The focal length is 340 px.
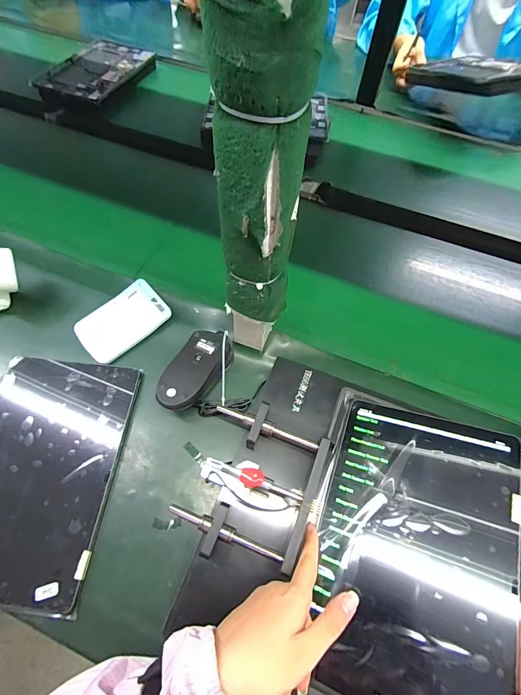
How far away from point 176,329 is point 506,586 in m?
0.440

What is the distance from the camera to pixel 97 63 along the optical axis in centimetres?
83.5

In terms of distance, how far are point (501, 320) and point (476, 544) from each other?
0.353m

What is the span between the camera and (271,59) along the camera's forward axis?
0.554 ft

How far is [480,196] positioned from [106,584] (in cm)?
88.4

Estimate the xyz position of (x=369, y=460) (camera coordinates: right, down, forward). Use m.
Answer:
(0.117, 0.121, 0.360)

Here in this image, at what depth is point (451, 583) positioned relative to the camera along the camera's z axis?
0.292 meters

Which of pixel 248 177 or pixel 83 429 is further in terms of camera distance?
pixel 83 429

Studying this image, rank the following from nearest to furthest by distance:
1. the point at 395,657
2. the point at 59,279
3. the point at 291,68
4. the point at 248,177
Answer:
the point at 291,68 < the point at 248,177 < the point at 395,657 < the point at 59,279

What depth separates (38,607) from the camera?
0.322 metres

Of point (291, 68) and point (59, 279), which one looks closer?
point (291, 68)

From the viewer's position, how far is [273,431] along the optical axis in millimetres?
373

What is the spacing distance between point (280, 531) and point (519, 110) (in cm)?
129.2

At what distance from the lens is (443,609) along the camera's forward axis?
0.934ft

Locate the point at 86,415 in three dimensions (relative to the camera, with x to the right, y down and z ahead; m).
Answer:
(-0.209, 0.081, 0.404)

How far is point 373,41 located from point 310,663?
0.981 meters

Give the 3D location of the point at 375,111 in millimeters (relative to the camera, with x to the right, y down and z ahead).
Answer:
(268, -548, 784)

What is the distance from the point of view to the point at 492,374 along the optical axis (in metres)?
0.473

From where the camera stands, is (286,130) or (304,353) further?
(304,353)

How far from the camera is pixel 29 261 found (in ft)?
1.695

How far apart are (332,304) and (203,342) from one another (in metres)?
0.205

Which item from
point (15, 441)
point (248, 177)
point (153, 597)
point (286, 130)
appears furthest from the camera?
point (15, 441)

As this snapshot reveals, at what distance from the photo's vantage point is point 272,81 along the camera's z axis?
17.7cm
